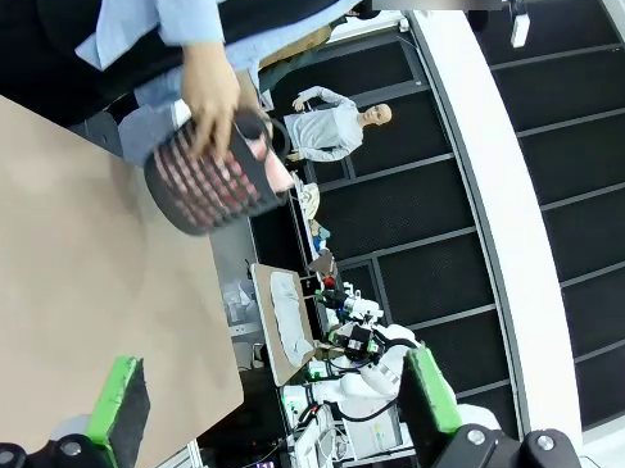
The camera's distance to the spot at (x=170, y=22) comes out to 59 centimeters.
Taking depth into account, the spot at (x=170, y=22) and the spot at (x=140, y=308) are 51 centimeters apart.
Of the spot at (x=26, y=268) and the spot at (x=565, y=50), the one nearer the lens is the spot at (x=26, y=268).
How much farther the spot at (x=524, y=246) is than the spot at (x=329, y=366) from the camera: 157 centimeters.
